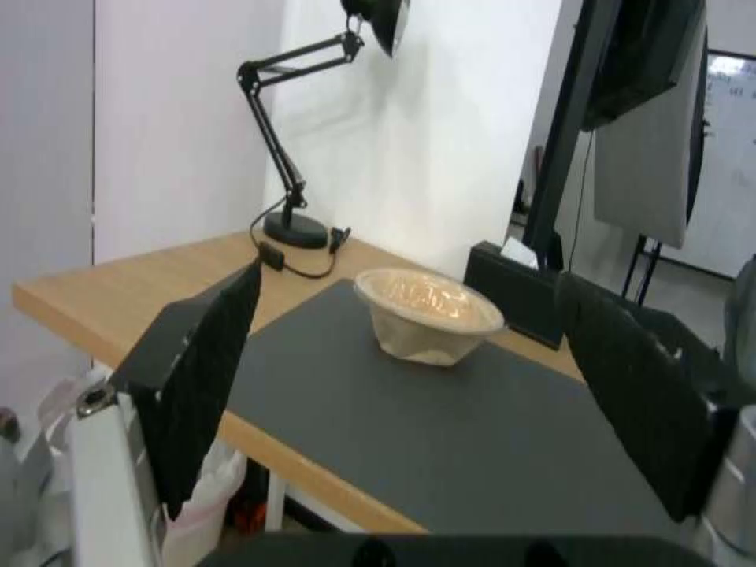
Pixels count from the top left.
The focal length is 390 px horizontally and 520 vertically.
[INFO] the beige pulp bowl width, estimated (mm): 168
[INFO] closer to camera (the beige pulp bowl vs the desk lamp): beige pulp bowl
